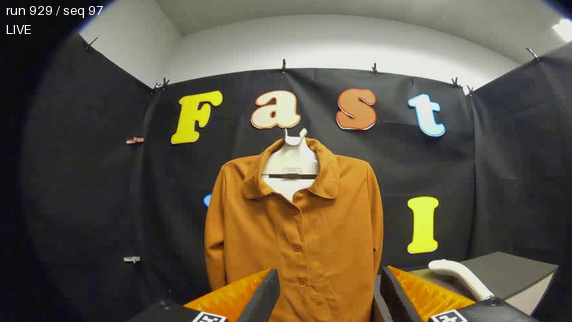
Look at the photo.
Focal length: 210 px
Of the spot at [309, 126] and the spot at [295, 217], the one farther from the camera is the spot at [309, 126].
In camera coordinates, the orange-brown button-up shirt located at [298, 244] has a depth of 0.446 m.
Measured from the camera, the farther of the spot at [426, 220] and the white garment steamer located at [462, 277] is the spot at [426, 220].
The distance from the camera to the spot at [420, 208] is 0.825 m.
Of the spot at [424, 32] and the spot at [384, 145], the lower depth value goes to the spot at [384, 145].
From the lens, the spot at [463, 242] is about 0.734 m away.
